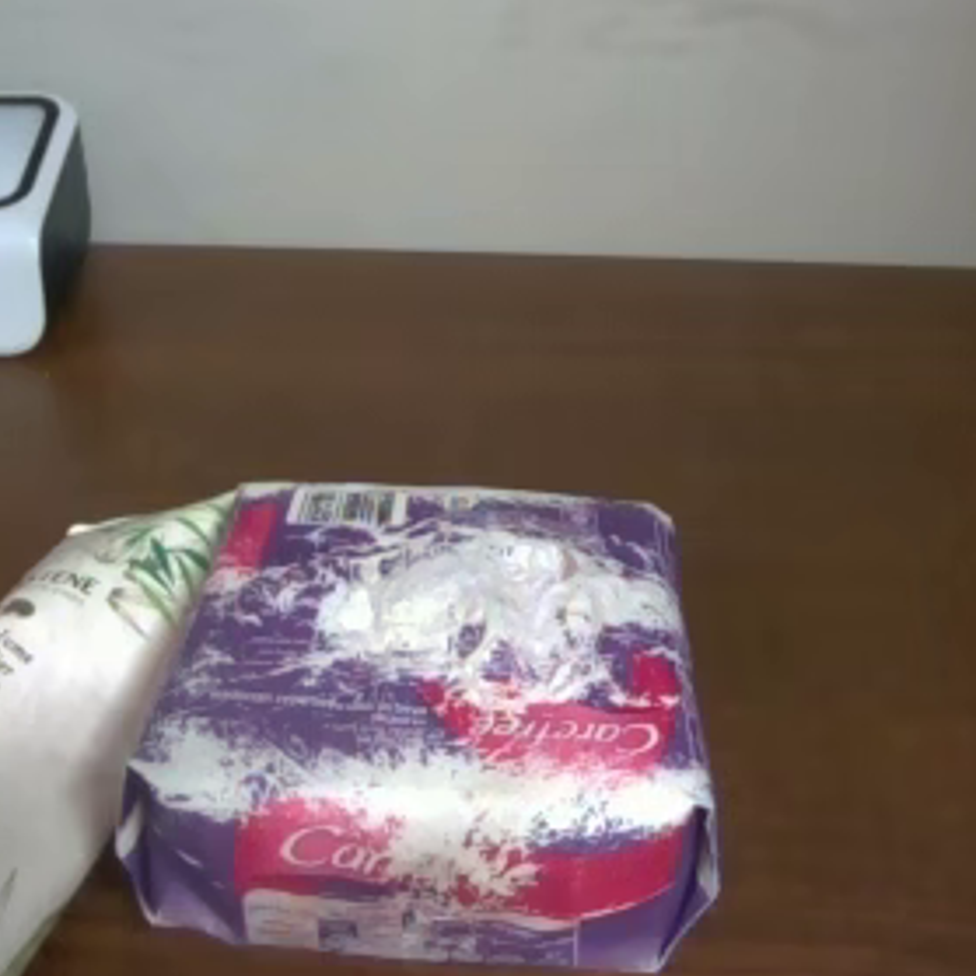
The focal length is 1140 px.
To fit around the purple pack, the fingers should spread 12.1 cm.
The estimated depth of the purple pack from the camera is 24.1 cm.
